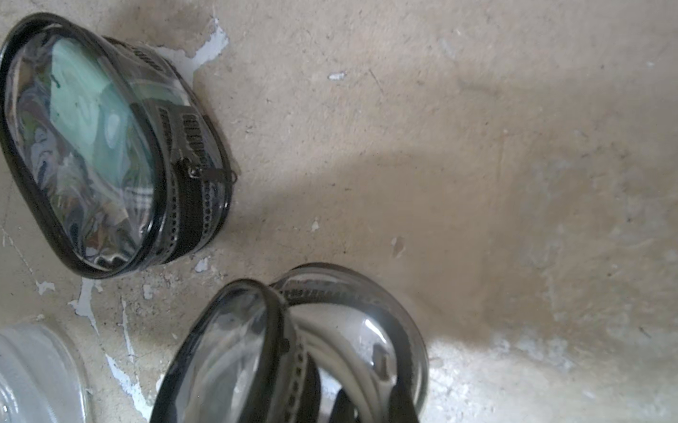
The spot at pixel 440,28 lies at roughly 12.1 centimeters from the camera.
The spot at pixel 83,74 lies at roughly 13.6 centimeters from the camera.
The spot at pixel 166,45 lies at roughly 16.4 centimeters from the camera.
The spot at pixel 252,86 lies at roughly 15.0 centimeters from the camera.
